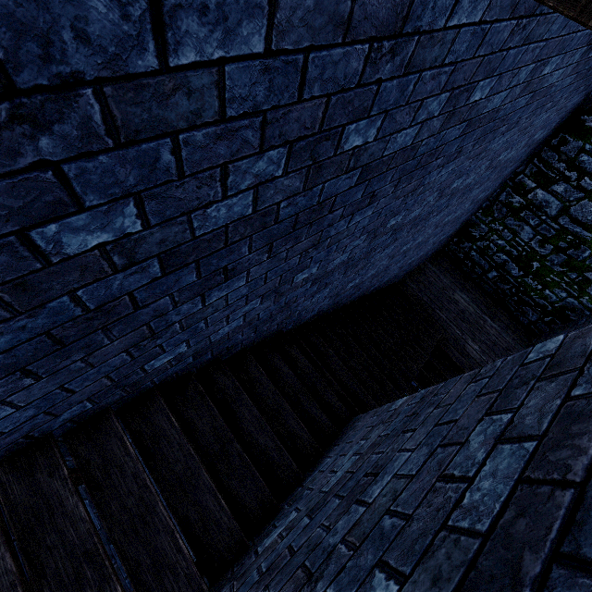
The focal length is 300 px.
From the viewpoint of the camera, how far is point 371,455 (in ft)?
6.60

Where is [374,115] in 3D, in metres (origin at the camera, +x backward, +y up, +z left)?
(-1.70, 1.04, -0.45)

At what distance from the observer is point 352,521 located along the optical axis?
54.5 inches

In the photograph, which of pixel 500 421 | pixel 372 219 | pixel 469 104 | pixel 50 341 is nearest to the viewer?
pixel 500 421

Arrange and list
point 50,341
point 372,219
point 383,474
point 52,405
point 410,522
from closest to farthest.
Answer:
point 410,522, point 50,341, point 383,474, point 52,405, point 372,219

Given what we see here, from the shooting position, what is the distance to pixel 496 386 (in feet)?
4.92

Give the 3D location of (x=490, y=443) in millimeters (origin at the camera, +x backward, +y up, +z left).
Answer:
(-1105, -551, -727)

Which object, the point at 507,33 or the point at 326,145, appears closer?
the point at 326,145

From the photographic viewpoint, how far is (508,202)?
816cm

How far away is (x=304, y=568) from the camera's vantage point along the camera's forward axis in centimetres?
133

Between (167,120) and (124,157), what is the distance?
188 mm

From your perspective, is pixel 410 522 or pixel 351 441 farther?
pixel 351 441

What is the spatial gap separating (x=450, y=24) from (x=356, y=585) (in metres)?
2.50

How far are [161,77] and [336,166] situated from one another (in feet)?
3.91

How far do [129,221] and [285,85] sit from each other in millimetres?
817

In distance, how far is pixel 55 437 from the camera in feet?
7.13

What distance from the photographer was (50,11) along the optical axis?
64cm

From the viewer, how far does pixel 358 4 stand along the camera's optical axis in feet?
3.62

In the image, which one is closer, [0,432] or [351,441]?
[0,432]

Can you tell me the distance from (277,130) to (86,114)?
2.42 ft

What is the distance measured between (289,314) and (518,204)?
7.87m

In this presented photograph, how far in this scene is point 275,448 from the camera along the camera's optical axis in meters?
2.95

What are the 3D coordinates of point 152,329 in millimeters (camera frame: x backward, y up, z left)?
(-1908, -218, 927)
